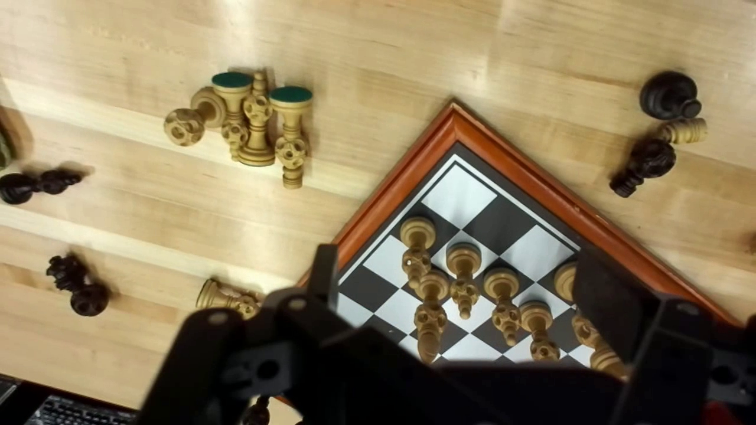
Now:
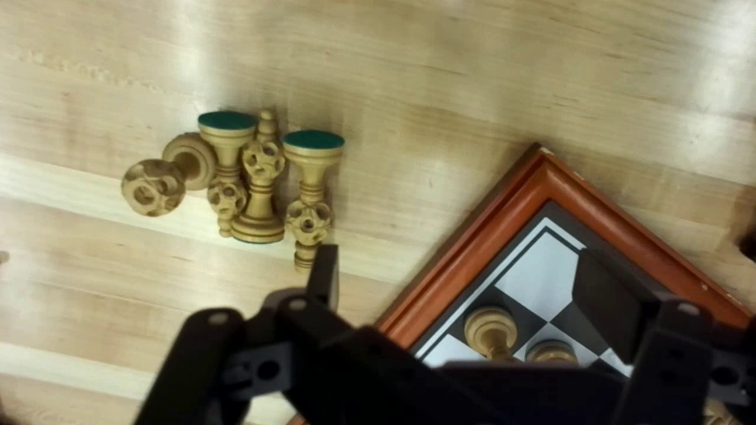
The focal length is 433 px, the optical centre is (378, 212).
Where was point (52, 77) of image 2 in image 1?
[115, 45]
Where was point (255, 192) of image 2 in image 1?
[253, 131]
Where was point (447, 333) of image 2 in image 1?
[390, 234]
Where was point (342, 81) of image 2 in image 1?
[311, 51]
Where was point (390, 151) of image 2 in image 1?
[348, 103]
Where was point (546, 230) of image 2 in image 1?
[455, 163]
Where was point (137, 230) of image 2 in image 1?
[178, 154]
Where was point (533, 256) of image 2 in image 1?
[447, 181]
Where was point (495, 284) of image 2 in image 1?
[421, 201]
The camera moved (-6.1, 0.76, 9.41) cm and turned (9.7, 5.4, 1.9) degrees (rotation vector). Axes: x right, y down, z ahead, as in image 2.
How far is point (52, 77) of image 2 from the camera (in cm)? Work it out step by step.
Match in image 1: (115, 45)
Lens distortion: small
With the camera's turn undone = (115, 45) rotated by (-9.7, -5.4, -1.9) degrees = (66, 126)
Shift in y = 126 - 77 = 49 px
Pixels from centre = 126 - 212 = -86 px
Depth = (focal length × move down - pixels from centre × move ahead) / shift = (433 × 0.76 - (-86) × 9.41) / 49 = (329.08 - (-809.26)) / 49 = 1138.34 / 49 = 23.2 cm
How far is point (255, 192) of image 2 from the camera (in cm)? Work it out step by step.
Match in image 1: (253, 131)
Lens distortion: small
With the camera's turn undone = (253, 131) rotated by (-9.7, -5.4, -1.9) degrees = (208, 209)
Shift in x = 208 - 255 = -47 px
Pixels from centre = 208 - 378 = -170 px
Depth = (focal length × move right - pixels from centre × move ahead) / shift = (433 × (-6.1) - (-170) × 9.41) / (-47) = (-2641.3 - (-1599.7)) / (-47) = -1041.6 / (-47) = 22.2 cm
